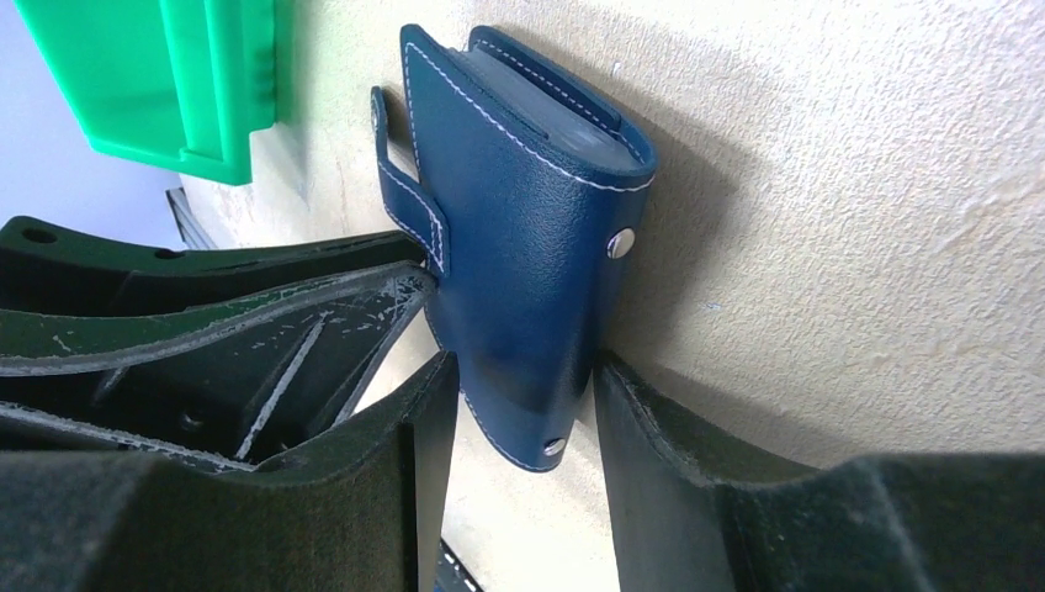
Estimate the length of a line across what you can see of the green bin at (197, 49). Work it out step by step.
Real span: about 9.6 cm
Edges: (62, 92), (274, 92)
Apparent span = 274 - 62 = 212 px
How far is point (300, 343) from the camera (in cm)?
16.3
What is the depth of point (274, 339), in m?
0.160
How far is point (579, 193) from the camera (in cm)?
9.8
